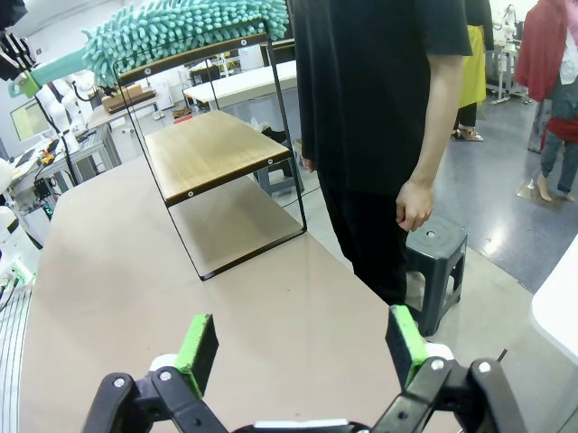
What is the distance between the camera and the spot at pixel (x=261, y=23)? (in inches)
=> about 15.5 inches
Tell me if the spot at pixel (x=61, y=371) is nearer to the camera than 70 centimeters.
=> yes
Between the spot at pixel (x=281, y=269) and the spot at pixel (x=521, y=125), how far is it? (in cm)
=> about 344.9 centimeters
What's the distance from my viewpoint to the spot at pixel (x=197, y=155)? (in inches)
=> about 21.4 inches
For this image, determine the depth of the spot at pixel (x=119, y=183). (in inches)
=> about 37.2 inches
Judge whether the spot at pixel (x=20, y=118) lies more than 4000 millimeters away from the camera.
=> no
